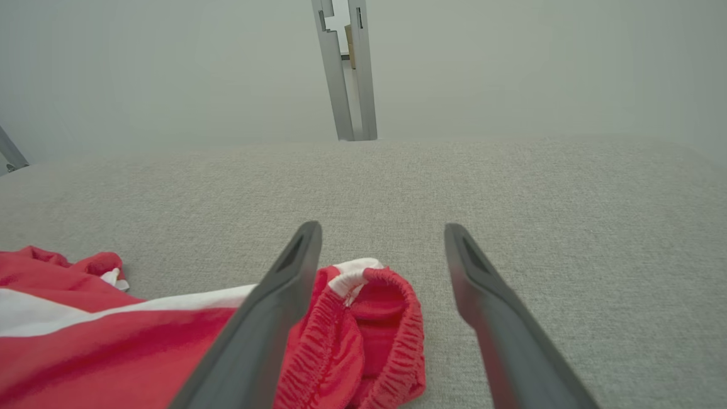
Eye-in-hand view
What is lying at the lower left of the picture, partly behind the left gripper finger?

A red and white garment

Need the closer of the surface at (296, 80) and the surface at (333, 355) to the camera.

the surface at (333, 355)

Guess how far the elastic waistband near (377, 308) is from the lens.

0.163 m

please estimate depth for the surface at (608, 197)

0.259 m

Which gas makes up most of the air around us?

Nitrogen

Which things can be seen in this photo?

Red and white cloth, two gripper fingers, grey surface, metal posts

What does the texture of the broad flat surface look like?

Finely speckled grey

